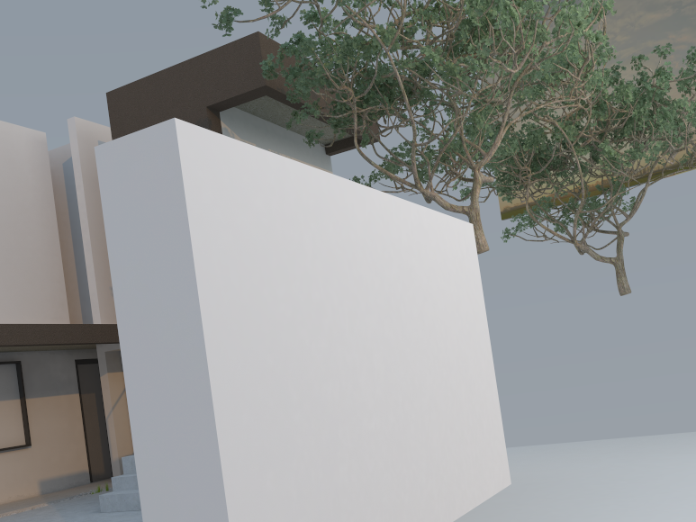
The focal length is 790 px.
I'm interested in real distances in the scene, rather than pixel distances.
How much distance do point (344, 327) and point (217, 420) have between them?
4.60 feet

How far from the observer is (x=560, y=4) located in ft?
26.4

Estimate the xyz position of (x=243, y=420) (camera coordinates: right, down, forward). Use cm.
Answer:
(-48, 73, 356)

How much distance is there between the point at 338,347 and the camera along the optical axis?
178 inches

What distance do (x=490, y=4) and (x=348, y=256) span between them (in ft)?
16.5

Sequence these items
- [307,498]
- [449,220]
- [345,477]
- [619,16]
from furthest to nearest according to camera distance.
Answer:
[619,16]
[449,220]
[345,477]
[307,498]

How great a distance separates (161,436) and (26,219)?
10024 millimetres

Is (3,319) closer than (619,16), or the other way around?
(3,319)

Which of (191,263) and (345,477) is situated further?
(345,477)

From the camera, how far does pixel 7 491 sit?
1099 cm

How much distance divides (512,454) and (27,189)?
9525 mm

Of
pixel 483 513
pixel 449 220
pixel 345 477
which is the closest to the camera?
pixel 345 477

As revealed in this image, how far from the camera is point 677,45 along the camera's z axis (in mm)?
19367

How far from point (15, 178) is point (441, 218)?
8.44 metres

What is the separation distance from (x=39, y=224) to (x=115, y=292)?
9.83 m

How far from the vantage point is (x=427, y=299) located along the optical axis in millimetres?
5937

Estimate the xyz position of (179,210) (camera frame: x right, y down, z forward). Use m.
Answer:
(-0.74, -0.22, 3.53)

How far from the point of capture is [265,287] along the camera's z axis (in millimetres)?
3953

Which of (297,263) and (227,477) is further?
(297,263)

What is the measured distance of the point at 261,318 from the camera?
3867 mm

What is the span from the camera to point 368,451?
461cm

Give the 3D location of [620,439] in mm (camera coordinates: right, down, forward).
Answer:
(5026, 3285, 14544)

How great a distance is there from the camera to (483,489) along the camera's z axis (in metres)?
6.29
